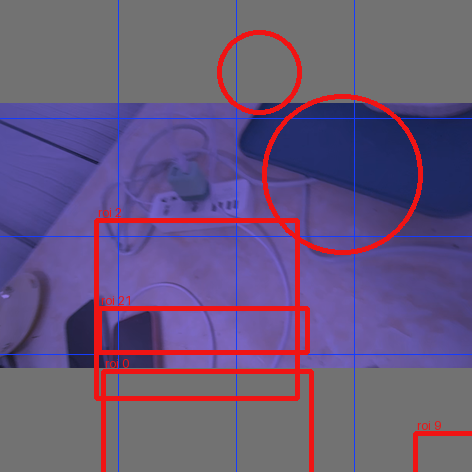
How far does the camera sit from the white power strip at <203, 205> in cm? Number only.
35.3
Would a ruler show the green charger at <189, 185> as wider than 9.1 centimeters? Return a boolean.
False
